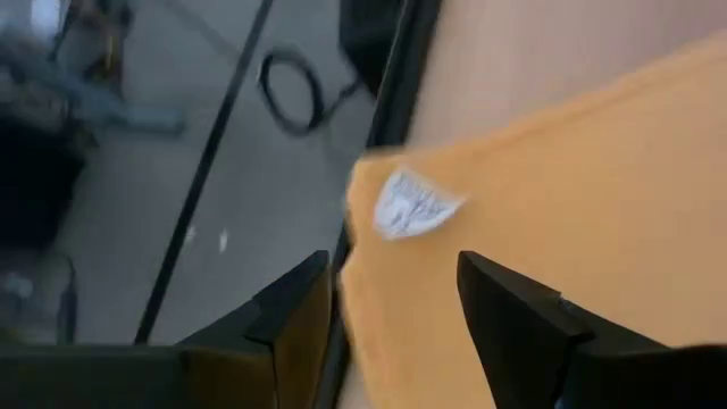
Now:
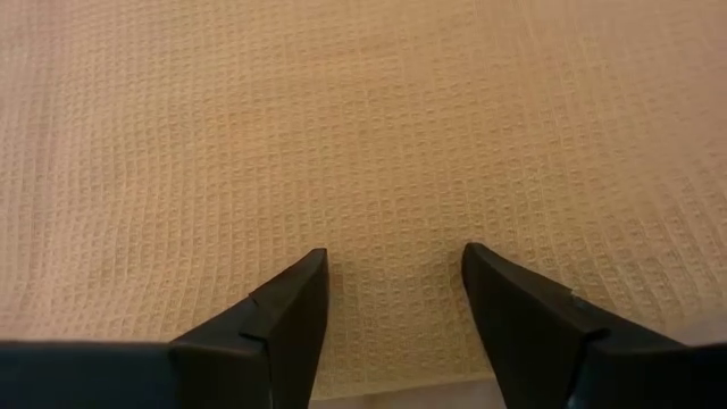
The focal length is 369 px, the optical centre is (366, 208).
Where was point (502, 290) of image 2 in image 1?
on the gripper
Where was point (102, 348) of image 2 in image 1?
on the gripper
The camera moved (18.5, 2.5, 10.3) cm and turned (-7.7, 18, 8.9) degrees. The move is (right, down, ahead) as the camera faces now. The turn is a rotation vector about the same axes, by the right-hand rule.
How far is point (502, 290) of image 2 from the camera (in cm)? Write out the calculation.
Match in image 1: it moves with the camera, so can't triangulate
Estimated depth ≈ 8.6 cm
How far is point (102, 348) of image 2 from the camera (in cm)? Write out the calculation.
Match in image 1: it moves with the camera, so can't triangulate
Estimated depth ≈ 3.6 cm
